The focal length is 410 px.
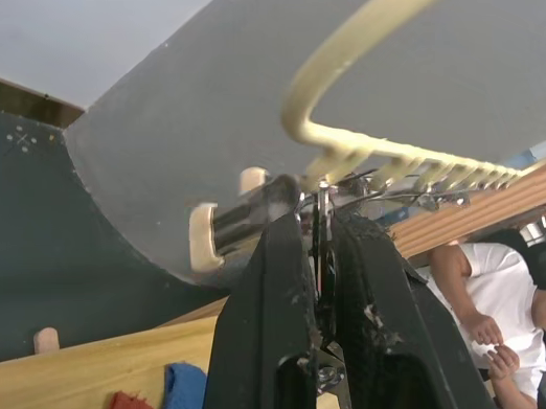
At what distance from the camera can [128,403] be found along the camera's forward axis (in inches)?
10.67

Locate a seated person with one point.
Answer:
(504,301)

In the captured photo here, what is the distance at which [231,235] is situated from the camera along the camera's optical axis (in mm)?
117

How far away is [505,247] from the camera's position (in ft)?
3.37

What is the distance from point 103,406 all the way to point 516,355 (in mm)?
1018

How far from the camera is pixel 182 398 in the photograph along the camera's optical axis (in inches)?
11.96

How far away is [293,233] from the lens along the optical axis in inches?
3.24

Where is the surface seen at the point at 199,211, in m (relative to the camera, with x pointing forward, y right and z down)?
(0.125, -0.023, 0.002)

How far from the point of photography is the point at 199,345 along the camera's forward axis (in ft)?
1.13

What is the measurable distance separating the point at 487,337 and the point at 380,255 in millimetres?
1066

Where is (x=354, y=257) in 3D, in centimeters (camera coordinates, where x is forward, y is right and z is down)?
(7.5, 1.5, 1.0)

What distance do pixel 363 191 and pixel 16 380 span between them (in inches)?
8.99

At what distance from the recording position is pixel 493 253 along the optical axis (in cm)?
102.1

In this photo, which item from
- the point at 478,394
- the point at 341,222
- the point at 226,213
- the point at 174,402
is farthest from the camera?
the point at 174,402

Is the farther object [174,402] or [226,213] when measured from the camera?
[174,402]

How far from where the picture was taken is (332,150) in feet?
0.31

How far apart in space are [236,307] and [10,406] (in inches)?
8.82

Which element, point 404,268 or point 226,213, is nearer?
point 404,268
